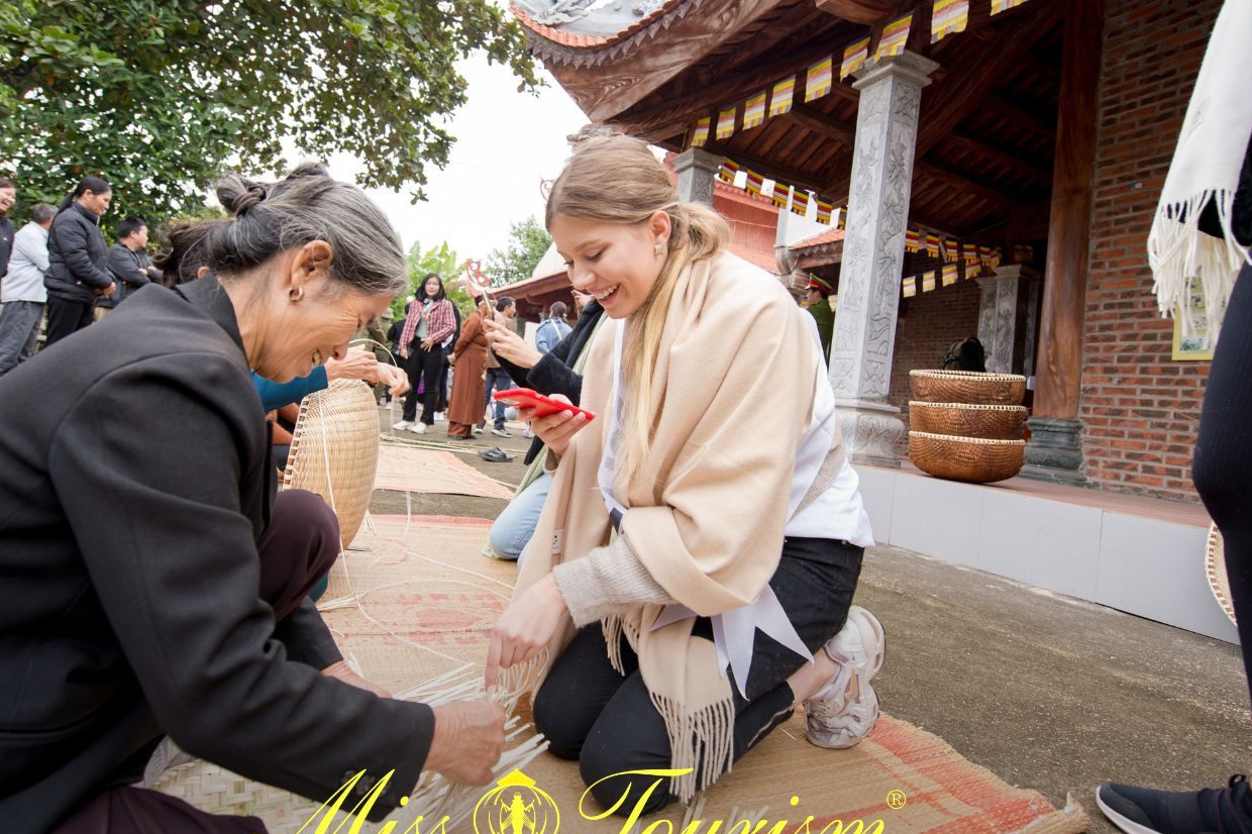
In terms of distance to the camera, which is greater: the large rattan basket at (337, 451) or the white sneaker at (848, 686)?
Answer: The large rattan basket lies farther out.
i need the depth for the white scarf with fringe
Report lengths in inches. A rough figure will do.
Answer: I'd say 48 inches.
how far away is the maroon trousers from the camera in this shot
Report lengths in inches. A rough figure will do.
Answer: 36 inches, roughly.
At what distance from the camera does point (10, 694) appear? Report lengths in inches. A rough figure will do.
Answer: 33 inches from the camera.
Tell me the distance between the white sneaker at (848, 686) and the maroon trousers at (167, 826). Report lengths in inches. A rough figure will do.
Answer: My estimate is 41 inches.
